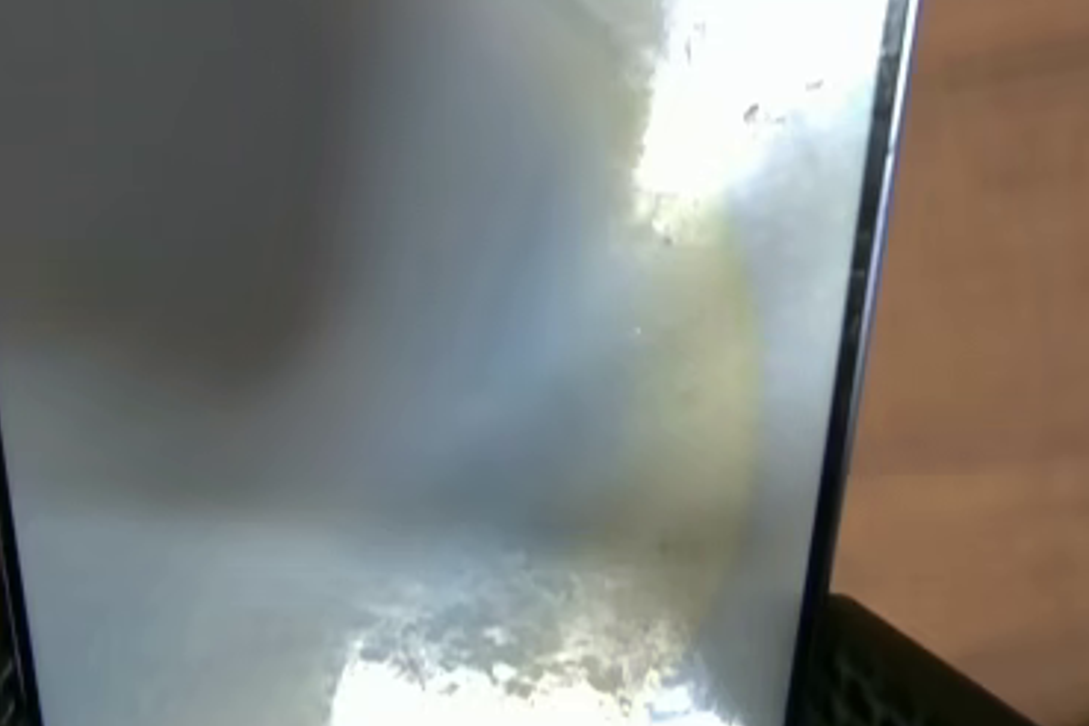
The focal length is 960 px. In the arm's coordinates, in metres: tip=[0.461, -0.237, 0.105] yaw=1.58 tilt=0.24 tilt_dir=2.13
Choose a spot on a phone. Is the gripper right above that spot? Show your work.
Phone: at (420, 45)
Going straight down, the gripper lands at: (408, 639)
Error right in the picture ≈ 0.001 m
Error up in the picture ≈ 0.057 m
Picture right, in the arm's axes = (cos(yaw), sin(yaw)) = (cos(1.58), sin(1.58)) = (-0.009, 1.000)
Picture up, in the arm's axes = (-sin(yaw), cos(yaw)) = (-1.000, -0.009)
Move = error right × picture right + error up × picture up = 0.001 × (-0.009, 1.000) + 0.057 × (-1.000, -0.009) = (-0.057, 0.000) m
Goal = tip + move = (0.461, -0.237) + (-0.057, 0.000) = (0.404, -0.237) m
Distance to move = √((-0.057)² + 0.000²) = 0.057 m
Lined up (within 0.02 m)? 0.057 ≥ 0.02, so no
